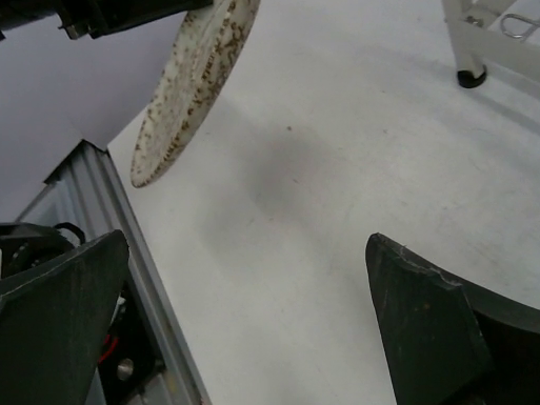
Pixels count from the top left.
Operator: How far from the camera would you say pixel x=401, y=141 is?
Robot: about 14 in
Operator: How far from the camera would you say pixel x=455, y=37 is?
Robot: about 12 in
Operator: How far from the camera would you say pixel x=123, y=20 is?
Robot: about 11 in
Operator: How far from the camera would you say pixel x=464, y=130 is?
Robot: about 13 in
